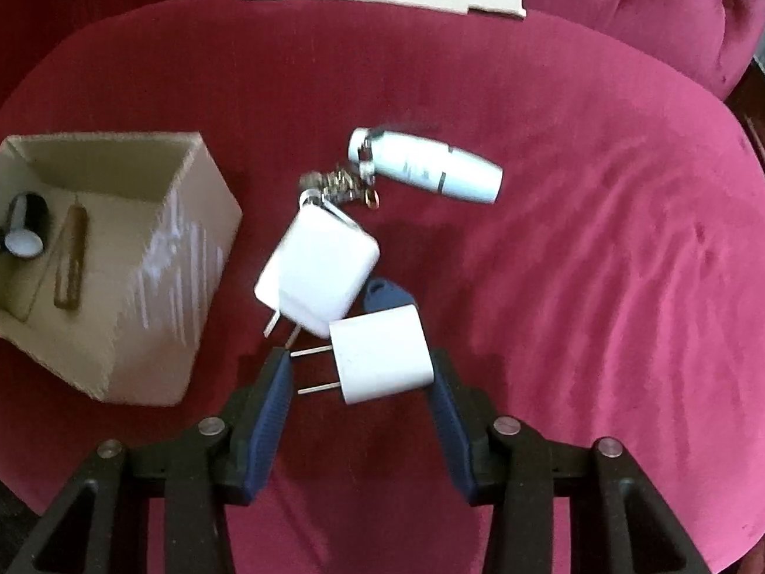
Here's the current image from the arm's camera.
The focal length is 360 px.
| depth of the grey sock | no grey sock in view |
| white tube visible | yes |
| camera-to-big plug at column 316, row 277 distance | 163 mm |
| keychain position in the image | column 343, row 183 |
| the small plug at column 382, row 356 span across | 29 mm |
